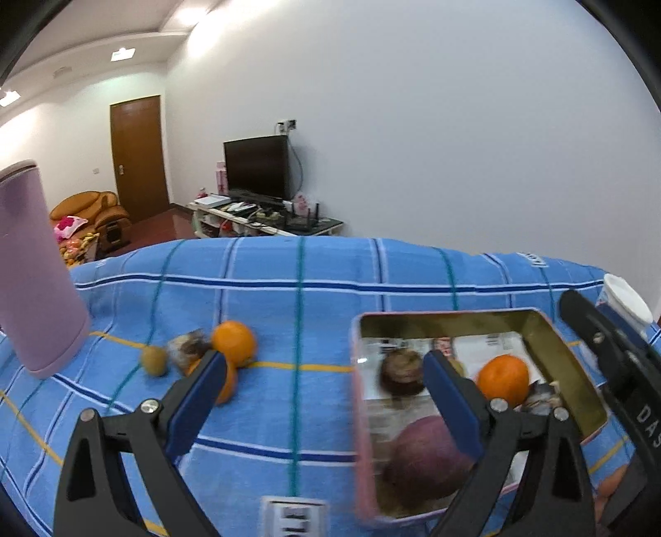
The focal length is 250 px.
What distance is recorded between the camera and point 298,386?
0.611ft

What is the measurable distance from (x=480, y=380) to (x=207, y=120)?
298.3cm

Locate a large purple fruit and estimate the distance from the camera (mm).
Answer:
(426,463), 92 mm

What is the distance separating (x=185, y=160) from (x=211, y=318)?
3.495 metres

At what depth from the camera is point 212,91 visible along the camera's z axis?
6.114 feet

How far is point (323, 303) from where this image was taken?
0.771ft

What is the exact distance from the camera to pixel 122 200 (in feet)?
9.503

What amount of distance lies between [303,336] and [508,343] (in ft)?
0.702

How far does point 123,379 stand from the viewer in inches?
6.51

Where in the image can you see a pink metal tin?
(554, 343)

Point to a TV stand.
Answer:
(281, 231)

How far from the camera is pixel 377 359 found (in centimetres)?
20.0

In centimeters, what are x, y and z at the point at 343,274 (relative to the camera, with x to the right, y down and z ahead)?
(1.9, -0.8, 24.6)

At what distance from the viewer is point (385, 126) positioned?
1.104m

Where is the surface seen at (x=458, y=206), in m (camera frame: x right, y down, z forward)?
(0.645, -0.362, 1.048)

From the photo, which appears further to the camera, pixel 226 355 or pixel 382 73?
pixel 382 73

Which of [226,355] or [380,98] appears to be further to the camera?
[380,98]

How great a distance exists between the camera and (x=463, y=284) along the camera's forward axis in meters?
0.238

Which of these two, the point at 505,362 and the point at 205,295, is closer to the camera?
the point at 505,362

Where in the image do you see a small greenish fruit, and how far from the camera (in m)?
(154, 360), 0.176 m

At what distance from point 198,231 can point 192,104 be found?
1685 millimetres

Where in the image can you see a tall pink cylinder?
[31,273]
